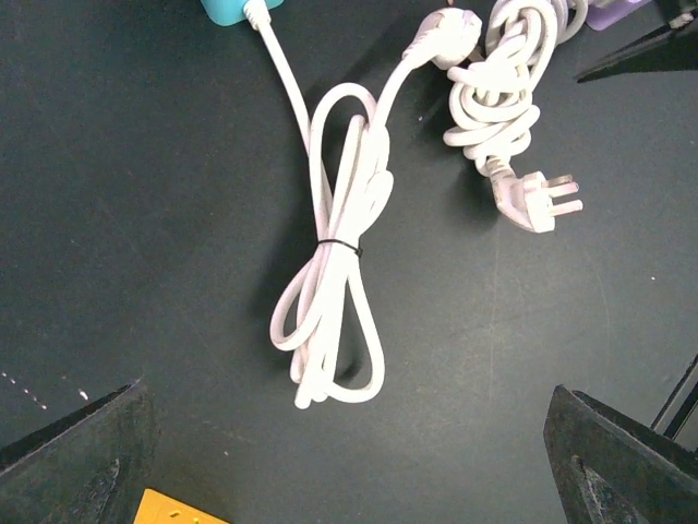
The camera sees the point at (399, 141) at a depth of 0.270 m.
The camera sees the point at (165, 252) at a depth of 0.244 m.
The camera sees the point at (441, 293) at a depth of 0.274 m.
